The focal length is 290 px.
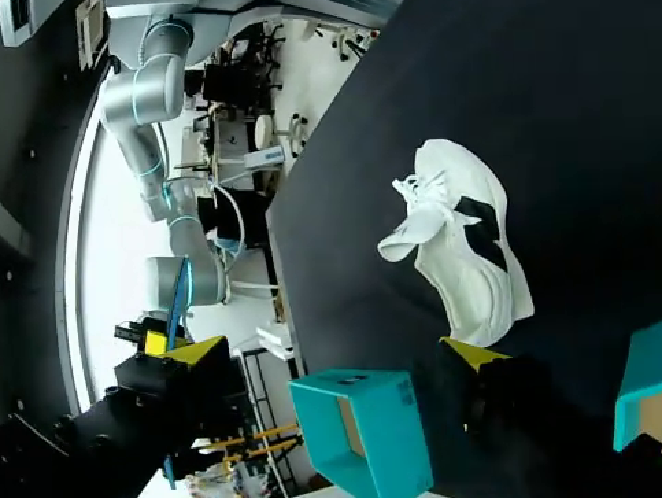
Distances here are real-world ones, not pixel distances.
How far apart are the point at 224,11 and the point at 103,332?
3.230 metres

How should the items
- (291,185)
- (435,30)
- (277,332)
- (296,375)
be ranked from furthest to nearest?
(296,375), (277,332), (291,185), (435,30)

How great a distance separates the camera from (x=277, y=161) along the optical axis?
307.2 cm

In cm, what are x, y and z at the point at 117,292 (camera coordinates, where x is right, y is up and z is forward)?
(-235.9, -51.9, 254.1)

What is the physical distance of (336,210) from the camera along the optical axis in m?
0.714

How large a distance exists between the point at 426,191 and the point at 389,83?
0.937 feet

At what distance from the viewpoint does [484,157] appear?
0.348 m

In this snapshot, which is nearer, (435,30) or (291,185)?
(435,30)

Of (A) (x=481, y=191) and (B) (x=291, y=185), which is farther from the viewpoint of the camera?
(B) (x=291, y=185)

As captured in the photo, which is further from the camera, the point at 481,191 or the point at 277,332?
the point at 277,332

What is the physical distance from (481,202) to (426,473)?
550 millimetres

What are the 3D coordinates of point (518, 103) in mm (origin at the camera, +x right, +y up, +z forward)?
(245, 185, 283)

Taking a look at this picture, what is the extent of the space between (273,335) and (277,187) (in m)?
1.674

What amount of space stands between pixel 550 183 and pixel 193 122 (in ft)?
13.802

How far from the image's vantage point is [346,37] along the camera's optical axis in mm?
1726

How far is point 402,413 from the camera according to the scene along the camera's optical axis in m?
0.480

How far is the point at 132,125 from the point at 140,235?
3.049 meters

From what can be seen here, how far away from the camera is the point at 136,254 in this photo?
277.9 cm

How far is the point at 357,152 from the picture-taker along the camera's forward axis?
0.615 meters

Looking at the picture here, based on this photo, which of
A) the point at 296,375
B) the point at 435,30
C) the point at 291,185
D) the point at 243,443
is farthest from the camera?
the point at 296,375

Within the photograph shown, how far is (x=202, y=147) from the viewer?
3334mm

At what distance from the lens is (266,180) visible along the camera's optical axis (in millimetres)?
3568

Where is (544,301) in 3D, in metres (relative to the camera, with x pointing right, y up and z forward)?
(0.267, -0.069, 0.287)
